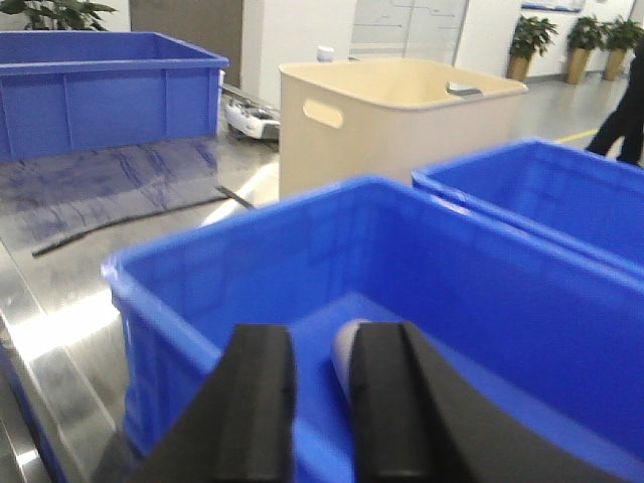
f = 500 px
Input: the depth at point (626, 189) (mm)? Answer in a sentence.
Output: Point (626, 189) appears at a camera distance of 690 mm.
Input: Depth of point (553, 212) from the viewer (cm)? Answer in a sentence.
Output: The range from the camera to point (553, 212) is 77.0 cm.
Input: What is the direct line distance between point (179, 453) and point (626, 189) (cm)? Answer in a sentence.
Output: The Euclidean distance from point (179, 453) to point (626, 189) measures 76.2 cm.
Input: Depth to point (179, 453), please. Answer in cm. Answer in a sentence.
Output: In this image, the depth of point (179, 453) is roughly 7.3 cm.
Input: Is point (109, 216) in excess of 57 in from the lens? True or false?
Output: false
